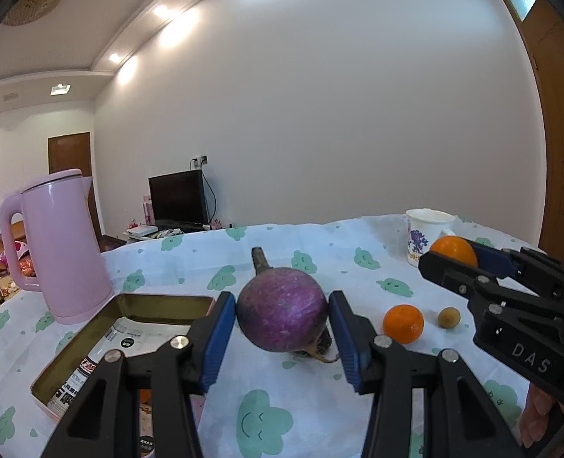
The real-world distance between the spot at [268, 147] and the spot at [223, 203] is approximately 59 cm.
Straight-line distance, the spot at [276, 170] to the spot at [220, 219]: 65 cm.
The camera's distance to the spot at [376, 193] comes out to 128 cm.
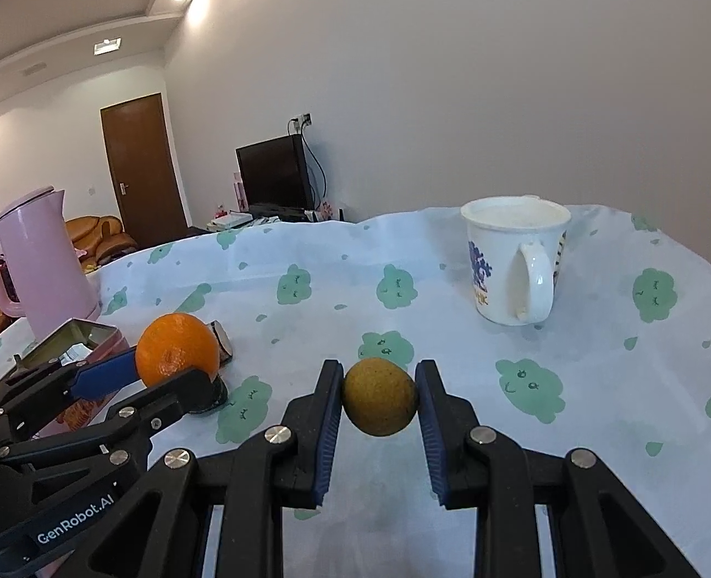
The real-world distance between the spot at [606, 126] and the spot at [167, 180] is approximately 455 cm.
Straight-line distance, the spot at [146, 88] to the spot at [311, 194]: 353 cm.
The camera's distance to the spot at [167, 180] comes out to 378 cm.
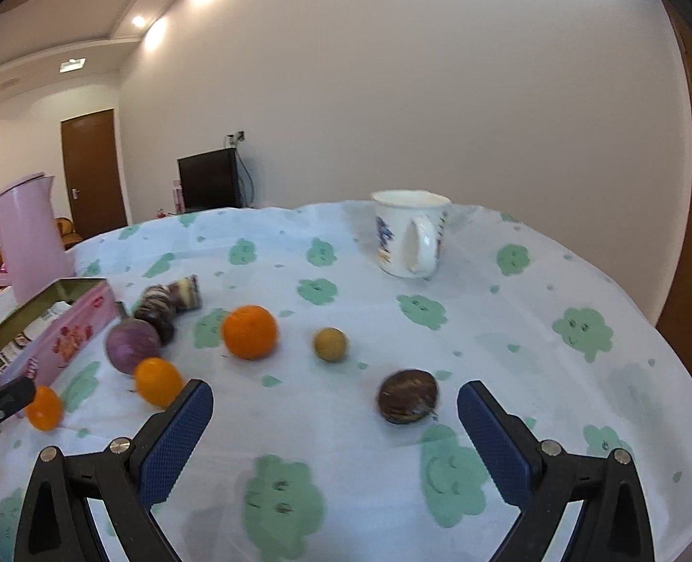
The real-world distance between the spot at [128, 86] and the spot at [375, 384] is approximately 446 cm.
Straight-line distance, the spot at [169, 183] to the spot at [213, 106]: 106 cm.
The camera's distance to the spot at [124, 292] comes out to 34 cm.
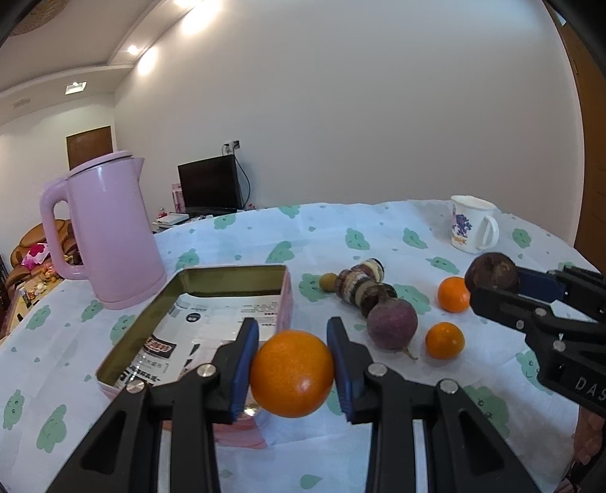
The real-world distance between the spot at [306, 461] and the spot at [211, 166] is approximately 201 cm.
Straight-line distance, the spot at [234, 135] to the spot at [199, 182]: 51 cm.
The camera's distance to the spot at [329, 188] comes out to 154 cm.
